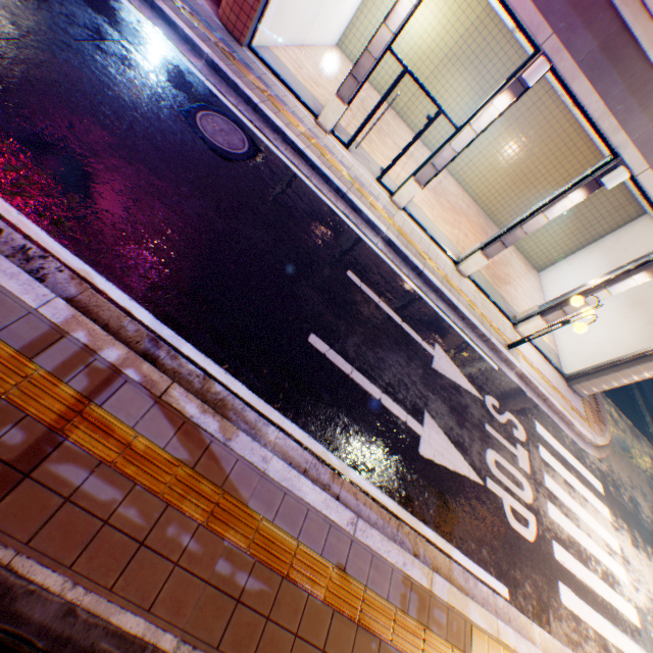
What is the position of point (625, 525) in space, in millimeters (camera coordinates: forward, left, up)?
(9258, -8491, -5656)

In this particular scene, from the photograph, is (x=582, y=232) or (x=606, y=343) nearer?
(x=606, y=343)

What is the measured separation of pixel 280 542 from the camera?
3.38 meters

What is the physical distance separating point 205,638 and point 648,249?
17.1m

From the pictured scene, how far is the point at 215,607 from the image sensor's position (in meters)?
2.84

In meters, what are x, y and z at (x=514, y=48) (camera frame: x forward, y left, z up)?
(11.86, -6.84, 10.10)

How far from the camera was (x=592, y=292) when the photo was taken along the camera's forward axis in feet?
30.0

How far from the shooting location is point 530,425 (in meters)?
8.56

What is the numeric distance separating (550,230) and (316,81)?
477 inches

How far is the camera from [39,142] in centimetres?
407

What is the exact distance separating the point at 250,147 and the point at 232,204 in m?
1.98

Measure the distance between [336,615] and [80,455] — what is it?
297 centimetres

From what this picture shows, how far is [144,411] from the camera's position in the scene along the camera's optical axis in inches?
126

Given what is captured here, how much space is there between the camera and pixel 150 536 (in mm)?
2795

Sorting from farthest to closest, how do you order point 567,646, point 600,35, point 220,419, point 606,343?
point 606,343, point 600,35, point 567,646, point 220,419

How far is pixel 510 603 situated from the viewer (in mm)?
5227

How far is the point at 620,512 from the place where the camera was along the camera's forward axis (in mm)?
9477

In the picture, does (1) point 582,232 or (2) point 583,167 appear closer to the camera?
(2) point 583,167

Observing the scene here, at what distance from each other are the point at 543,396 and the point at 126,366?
1072 cm

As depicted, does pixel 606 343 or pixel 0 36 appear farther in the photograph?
pixel 606 343

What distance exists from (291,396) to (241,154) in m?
4.94

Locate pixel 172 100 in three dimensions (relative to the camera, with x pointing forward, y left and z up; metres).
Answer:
(5.99, 2.82, 4.15)

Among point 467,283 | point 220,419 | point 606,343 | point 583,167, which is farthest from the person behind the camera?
point 583,167
